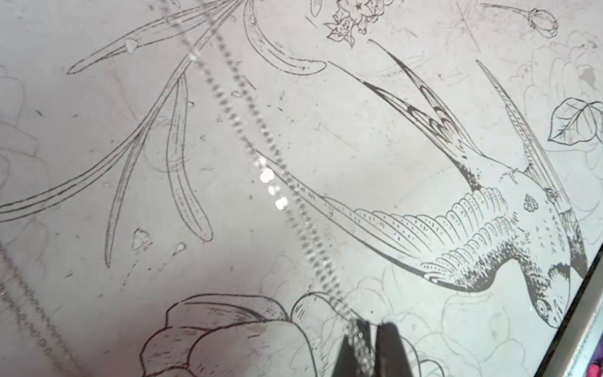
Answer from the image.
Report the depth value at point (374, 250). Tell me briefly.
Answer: The camera is separated from point (374, 250) by 17.0 cm.
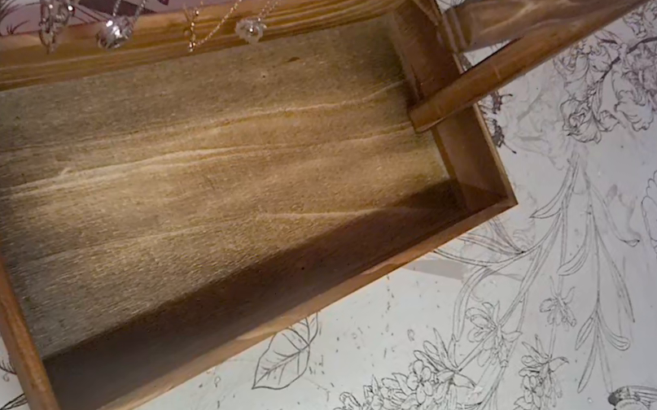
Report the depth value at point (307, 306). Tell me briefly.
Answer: The camera is separated from point (307, 306) by 26.0 cm.
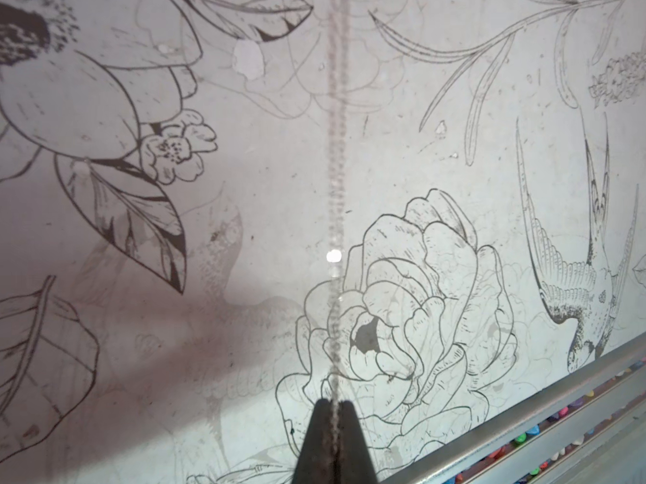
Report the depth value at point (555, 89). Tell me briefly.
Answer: The camera is separated from point (555, 89) by 17.3 cm.
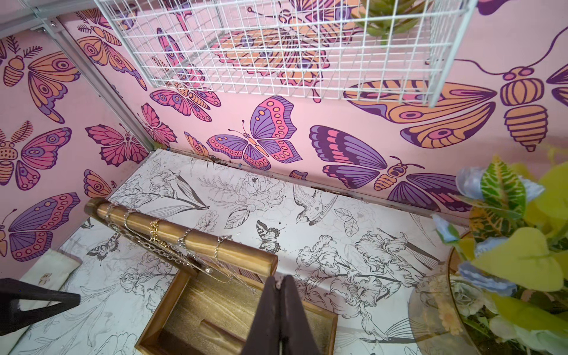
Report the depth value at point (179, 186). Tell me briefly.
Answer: The camera is separated from point (179, 186) by 58.3 cm.
